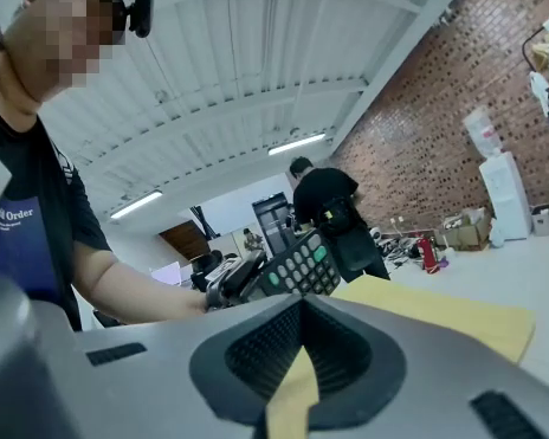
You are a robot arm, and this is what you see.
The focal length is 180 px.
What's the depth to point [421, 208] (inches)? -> It's about 90.5 in away.
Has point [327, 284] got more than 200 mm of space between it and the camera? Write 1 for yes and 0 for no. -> 1
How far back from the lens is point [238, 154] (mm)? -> Depth: 3709 mm.
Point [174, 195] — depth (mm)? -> It's 4089 mm away.
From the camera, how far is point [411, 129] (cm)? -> Estimated at 192.1 cm.
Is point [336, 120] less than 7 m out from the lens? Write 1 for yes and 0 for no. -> 1
